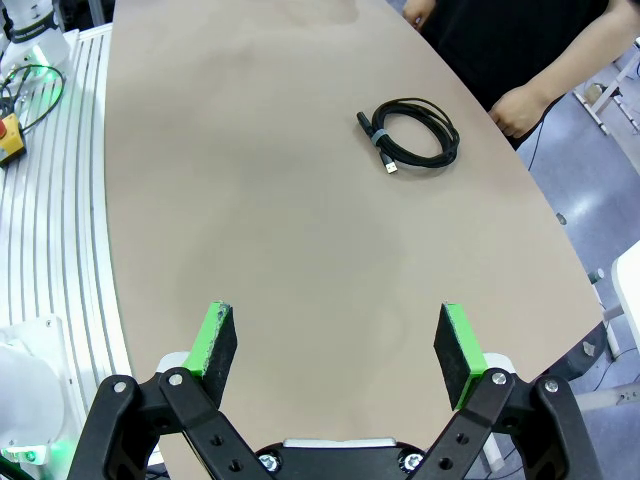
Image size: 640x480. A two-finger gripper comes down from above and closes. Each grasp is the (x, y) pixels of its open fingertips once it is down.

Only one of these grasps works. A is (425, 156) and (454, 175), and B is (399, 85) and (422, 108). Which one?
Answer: A

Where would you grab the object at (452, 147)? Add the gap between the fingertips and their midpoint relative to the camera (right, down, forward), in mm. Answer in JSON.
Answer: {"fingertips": [[367, 112], [389, 124]], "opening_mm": 36, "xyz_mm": [82, -186, 493]}

